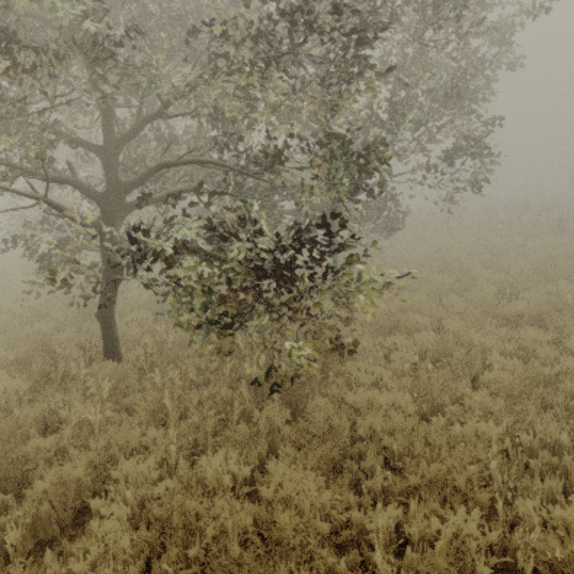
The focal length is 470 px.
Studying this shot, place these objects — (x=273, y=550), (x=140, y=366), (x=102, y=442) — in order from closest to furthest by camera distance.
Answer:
(x=273, y=550), (x=102, y=442), (x=140, y=366)

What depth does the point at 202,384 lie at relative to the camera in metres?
7.88

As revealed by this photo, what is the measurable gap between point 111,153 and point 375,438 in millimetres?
6164

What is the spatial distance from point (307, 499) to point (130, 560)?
154cm

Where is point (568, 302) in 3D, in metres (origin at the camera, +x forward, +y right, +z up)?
(11.65, 6.33, -0.26)

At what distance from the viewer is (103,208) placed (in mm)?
7906

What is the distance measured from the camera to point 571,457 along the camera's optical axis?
5.59 meters

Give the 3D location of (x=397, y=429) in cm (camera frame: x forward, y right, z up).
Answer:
(602, 127, -165)

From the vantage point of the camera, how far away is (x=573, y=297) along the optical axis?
40.8 ft

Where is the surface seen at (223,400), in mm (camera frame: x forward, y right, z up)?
(6041, -846, -1401)

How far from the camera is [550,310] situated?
10547mm

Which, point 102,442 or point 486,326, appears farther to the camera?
point 486,326

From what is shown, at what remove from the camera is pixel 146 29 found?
30.9ft

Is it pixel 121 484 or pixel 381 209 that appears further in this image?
pixel 381 209

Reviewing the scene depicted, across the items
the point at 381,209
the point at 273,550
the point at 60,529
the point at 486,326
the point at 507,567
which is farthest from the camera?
the point at 381,209

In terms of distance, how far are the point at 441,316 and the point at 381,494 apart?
656 cm

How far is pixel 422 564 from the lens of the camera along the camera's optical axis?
4.09 m

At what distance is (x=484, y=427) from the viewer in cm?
572

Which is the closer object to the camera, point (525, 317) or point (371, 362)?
point (371, 362)

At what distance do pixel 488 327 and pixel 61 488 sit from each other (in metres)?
8.08

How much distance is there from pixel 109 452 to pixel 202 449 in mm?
1124

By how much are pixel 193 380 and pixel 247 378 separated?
1470 mm

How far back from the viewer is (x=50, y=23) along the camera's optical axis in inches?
291
